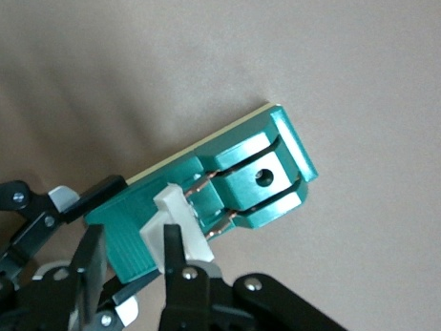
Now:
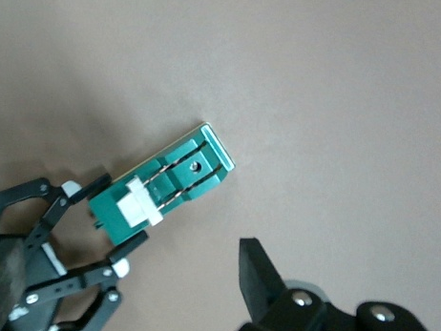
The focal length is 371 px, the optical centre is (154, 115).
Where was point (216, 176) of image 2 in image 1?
[295, 195]
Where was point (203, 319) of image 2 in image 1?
out of view
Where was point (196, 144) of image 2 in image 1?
[267, 142]
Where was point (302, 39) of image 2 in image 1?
out of view
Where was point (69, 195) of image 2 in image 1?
[59, 209]
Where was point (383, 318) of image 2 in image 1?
on the gripper
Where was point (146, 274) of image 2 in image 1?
hidden
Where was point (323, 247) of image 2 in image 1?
[429, 295]
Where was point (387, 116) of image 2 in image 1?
out of view
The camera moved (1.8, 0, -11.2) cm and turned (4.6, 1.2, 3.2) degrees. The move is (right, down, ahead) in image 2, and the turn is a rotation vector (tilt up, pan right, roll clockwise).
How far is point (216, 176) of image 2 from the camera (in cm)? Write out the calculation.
In image 1: (295, 195)
Lens distortion: small
Without the rotation = (295, 195) rotated by (-4.6, -1.2, -3.2) degrees = (294, 218)
Parallax in x = 294 - 216 = 78 px
Pixels from centre = 294 - 154 = 140 px
Depth = (focal length * move right - pixels from centre * move ahead) / parallax = (371 * 1.8 - 140 * (-11.2)) / 78 = (667.8 - (-1568)) / 78 = 2235.8 / 78 = 28.7 cm
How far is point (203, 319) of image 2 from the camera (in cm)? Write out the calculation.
In image 1: out of view, so can't triangulate
Depth by eye: about 33.0 cm
